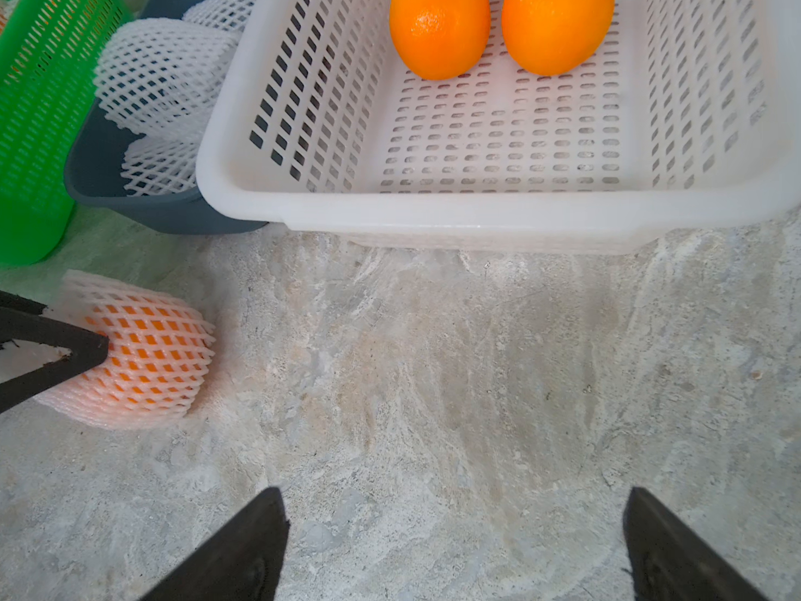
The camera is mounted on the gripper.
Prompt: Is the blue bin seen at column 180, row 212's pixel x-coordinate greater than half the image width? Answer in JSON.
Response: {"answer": "no"}

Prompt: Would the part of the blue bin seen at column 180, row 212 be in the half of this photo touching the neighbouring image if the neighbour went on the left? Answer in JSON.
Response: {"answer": "yes"}

